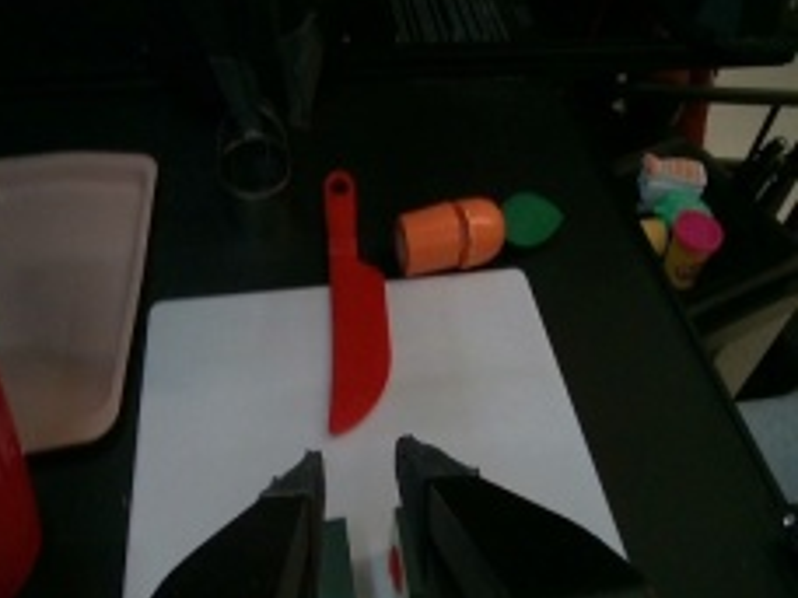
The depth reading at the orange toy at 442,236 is 372 millimeters.
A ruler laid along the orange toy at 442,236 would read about 79 millimeters.
